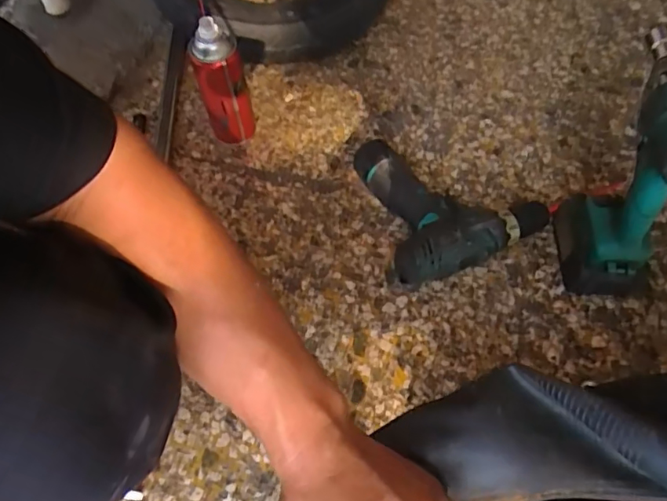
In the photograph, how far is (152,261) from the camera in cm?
29.7

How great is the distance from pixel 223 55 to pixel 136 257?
38.6cm

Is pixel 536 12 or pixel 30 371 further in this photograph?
pixel 536 12

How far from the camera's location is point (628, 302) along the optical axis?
58.8 centimetres

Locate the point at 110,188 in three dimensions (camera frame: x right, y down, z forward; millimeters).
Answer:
(-122, -34, 289)

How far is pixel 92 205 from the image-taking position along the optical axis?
0.287 meters

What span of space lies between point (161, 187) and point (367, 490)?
0.654 feet

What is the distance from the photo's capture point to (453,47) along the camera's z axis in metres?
0.816

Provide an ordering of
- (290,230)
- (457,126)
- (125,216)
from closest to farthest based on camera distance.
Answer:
(125,216) → (290,230) → (457,126)

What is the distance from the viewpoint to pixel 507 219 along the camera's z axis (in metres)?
0.596

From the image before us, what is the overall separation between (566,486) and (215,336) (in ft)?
0.795

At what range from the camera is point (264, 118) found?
29.25 inches

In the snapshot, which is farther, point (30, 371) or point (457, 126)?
point (457, 126)

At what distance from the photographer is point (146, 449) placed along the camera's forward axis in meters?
0.242

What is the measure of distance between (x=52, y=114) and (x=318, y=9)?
22.68 inches

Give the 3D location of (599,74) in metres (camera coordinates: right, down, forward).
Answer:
(0.392, -0.259, 0.779)

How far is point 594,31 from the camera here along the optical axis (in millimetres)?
806

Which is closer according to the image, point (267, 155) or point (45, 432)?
point (45, 432)

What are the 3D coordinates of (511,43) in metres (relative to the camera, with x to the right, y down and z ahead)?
(0.268, -0.312, 0.800)

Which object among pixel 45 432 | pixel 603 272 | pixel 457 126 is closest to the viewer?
pixel 45 432

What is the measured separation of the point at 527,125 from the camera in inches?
28.64

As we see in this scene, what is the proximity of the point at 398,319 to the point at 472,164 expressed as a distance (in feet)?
0.794

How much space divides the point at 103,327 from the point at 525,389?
0.280 meters
